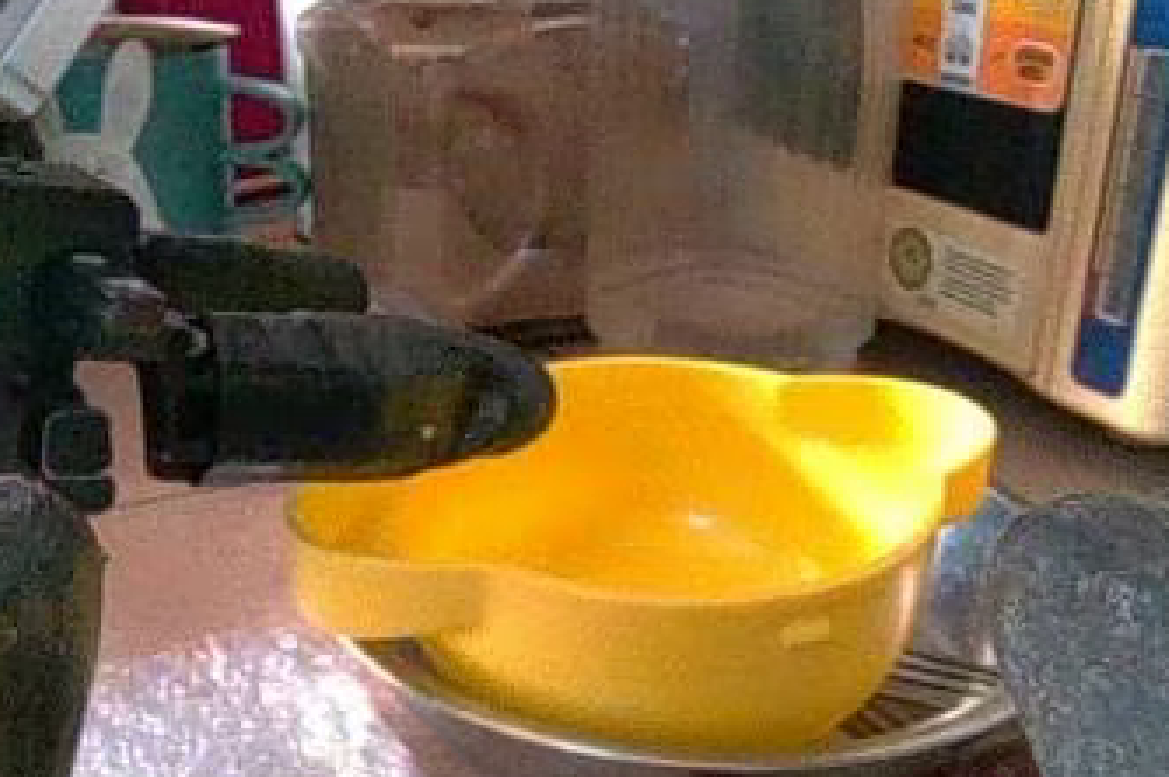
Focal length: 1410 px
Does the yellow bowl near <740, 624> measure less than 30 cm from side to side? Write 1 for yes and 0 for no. 1
